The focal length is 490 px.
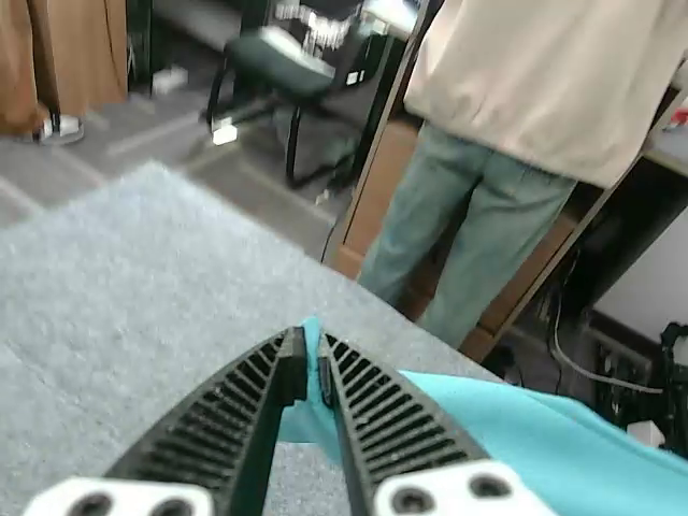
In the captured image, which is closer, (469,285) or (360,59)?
(469,285)

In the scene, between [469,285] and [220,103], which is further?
[220,103]

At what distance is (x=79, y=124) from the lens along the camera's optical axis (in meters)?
1.924

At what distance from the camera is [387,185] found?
1.346 metres

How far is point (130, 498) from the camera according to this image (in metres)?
0.070

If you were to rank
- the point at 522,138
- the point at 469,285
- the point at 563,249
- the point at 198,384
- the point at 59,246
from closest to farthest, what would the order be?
the point at 198,384, the point at 59,246, the point at 522,138, the point at 469,285, the point at 563,249

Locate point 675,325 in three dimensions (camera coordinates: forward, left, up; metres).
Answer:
(1.645, -1.151, -0.239)

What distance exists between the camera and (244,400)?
0.099 metres

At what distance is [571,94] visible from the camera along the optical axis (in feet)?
2.560

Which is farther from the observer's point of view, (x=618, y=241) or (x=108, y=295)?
(x=618, y=241)

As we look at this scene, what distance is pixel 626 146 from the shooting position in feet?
2.708

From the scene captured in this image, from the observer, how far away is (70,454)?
1.304 feet

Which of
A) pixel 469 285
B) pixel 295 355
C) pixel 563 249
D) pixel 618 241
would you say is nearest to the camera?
pixel 295 355

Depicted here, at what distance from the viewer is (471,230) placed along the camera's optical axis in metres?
1.045

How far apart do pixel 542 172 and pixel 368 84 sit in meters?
1.334

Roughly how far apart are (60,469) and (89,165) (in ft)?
5.436

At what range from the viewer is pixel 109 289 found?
524 mm

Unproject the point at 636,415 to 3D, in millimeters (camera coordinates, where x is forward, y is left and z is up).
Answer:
(1572, -975, -518)

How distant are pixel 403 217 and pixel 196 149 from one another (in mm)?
1265

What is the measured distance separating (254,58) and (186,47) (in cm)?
79.7

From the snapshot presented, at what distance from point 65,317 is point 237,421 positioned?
46.5 centimetres

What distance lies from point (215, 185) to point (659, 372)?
1726mm

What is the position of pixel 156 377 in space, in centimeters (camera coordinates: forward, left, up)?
(46.6, 16.8, -11.8)
